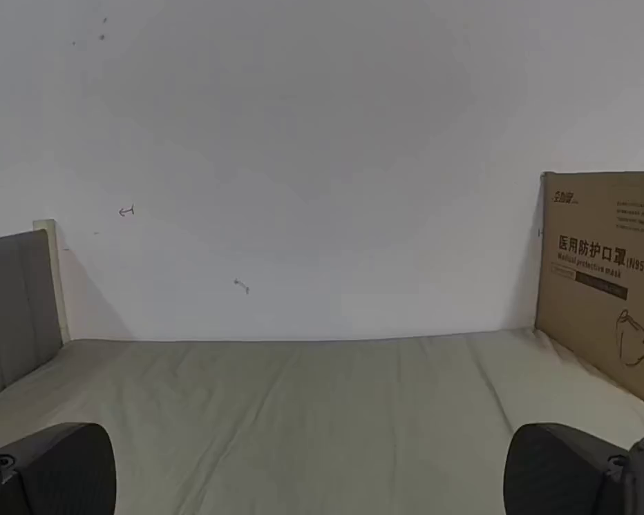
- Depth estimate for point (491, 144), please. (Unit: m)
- 1.070 meters
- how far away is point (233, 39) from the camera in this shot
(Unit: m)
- 0.976 meters
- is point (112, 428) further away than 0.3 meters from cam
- yes
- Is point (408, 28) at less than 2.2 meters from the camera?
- yes
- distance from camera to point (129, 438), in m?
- 0.608 meters
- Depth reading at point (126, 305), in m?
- 1.088 meters
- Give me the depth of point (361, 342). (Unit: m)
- 1.101 meters
